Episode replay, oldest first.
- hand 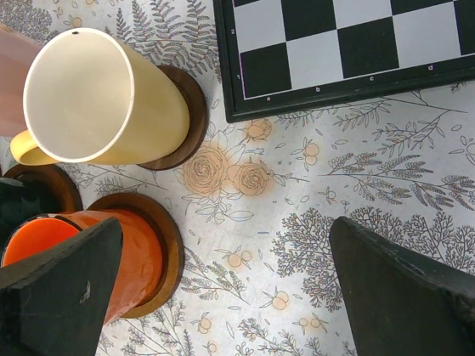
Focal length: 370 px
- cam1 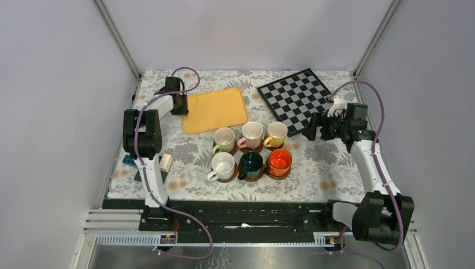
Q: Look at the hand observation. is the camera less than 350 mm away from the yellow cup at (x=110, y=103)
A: yep
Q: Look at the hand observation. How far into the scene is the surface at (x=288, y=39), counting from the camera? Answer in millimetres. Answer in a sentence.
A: From where the picture was taken, the surface at (x=288, y=39) is about 265 mm away.
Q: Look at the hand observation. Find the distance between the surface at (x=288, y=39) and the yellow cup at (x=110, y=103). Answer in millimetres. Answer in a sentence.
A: The actual distance between the surface at (x=288, y=39) and the yellow cup at (x=110, y=103) is close to 137 mm.
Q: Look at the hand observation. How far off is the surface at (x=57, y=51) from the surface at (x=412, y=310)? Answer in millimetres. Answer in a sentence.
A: The surface at (x=412, y=310) and the surface at (x=57, y=51) are 233 mm apart.
